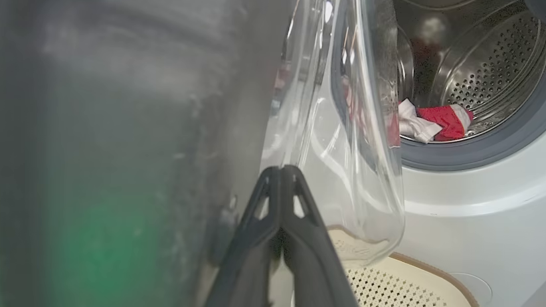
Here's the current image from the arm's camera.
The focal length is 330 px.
depth from camera for pixel column 463, row 178
Measure in millimetres.

Roughly 518mm.

depth from camera for pixel column 403, row 284
Measure in millimetres.

Roughly 606mm.

depth from camera for pixel column 423, row 273
Measure in millimetres.

Roughly 583mm.

depth from camera for pixel column 409, row 151
Measure in millimetres.

Roughly 539mm.

depth from camera for pixel column 444, row 230
Measure in millimetres.

Roughly 556mm.

